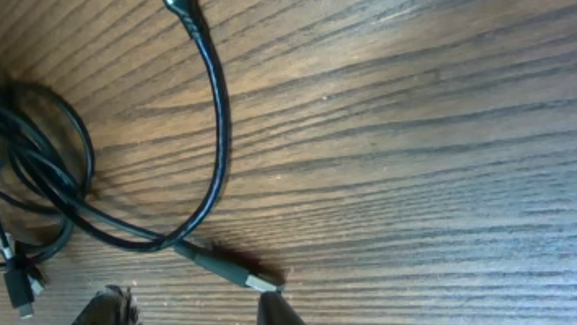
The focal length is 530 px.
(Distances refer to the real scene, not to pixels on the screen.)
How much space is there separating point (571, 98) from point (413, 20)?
4.8cm

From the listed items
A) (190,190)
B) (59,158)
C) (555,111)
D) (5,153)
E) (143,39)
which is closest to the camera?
(555,111)

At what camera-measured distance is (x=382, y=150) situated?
0.186 m

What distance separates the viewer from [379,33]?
171 mm

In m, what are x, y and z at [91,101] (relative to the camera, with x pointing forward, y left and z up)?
(0.233, 0.091, 0.028)

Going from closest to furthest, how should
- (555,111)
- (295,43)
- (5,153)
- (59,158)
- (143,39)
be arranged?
(555,111)
(295,43)
(143,39)
(59,158)
(5,153)

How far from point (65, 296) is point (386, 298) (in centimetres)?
19.2

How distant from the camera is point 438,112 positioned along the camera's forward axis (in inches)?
6.86

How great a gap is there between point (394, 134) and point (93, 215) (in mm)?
158

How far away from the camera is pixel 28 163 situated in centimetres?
25.2

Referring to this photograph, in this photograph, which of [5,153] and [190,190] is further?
[5,153]

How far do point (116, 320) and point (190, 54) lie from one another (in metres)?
0.140

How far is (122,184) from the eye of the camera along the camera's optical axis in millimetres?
244

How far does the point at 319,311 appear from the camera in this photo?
22.5 centimetres

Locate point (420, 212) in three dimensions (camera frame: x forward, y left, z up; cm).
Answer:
(19.0, -4.3, -1.6)

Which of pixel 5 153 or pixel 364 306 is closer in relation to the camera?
pixel 364 306

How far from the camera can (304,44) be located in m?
0.182

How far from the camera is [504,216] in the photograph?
17.9 centimetres

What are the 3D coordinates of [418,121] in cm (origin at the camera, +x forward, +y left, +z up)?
(17.7, -4.1, 1.4)

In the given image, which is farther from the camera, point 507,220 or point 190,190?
point 190,190

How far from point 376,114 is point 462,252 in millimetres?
55

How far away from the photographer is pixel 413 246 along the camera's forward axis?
0.644ft

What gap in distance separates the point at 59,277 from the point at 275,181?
0.166m
